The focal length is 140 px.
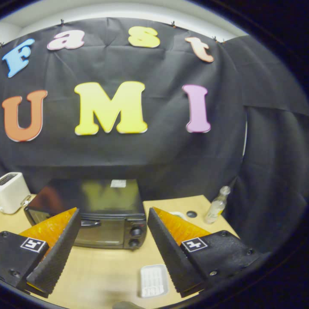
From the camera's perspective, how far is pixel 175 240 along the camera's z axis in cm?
8.5

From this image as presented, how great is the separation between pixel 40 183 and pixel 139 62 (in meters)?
0.952

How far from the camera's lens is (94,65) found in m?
0.517

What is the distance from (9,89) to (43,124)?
1.357 ft

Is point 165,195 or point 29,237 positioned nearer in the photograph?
point 29,237

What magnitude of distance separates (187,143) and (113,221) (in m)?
0.587

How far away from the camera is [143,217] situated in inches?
11.93

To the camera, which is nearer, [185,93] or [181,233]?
[181,233]

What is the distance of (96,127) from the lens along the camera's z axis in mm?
606

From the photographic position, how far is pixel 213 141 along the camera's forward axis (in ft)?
2.529

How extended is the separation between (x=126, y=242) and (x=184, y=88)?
0.796 meters

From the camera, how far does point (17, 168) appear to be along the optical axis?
49.5cm

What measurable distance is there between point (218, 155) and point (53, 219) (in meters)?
0.869

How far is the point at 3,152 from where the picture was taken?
44.2cm

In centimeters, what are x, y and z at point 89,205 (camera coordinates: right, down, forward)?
(-16.6, 16.0, 31.5)

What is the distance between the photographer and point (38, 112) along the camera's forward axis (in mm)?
487

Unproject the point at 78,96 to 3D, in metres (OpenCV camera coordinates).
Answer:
(-0.348, -0.334, 0.542)

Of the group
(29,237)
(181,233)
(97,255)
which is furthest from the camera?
(97,255)

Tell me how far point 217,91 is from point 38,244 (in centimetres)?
94.4

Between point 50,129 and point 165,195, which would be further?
point 165,195

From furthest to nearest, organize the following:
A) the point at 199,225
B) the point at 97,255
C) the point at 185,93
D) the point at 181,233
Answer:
1. the point at 185,93
2. the point at 199,225
3. the point at 97,255
4. the point at 181,233

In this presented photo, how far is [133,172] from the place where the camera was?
693 mm

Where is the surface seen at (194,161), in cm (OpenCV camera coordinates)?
(23.3, 4.5, 77.6)
